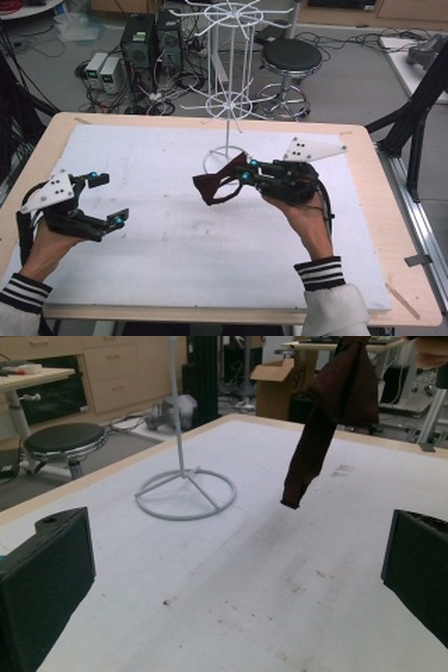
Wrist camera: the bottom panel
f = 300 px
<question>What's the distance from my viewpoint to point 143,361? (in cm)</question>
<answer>roughly 284.0 centimetres</answer>
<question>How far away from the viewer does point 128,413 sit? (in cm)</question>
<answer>roughly 293.0 centimetres</answer>
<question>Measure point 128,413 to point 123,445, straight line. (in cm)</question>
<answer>roughly 75.4 centimetres</answer>
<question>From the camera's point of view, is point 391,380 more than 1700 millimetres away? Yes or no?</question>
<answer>yes</answer>
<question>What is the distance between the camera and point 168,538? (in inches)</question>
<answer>roughly 13.3 inches</answer>
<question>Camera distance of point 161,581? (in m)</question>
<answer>roughly 0.284 metres</answer>
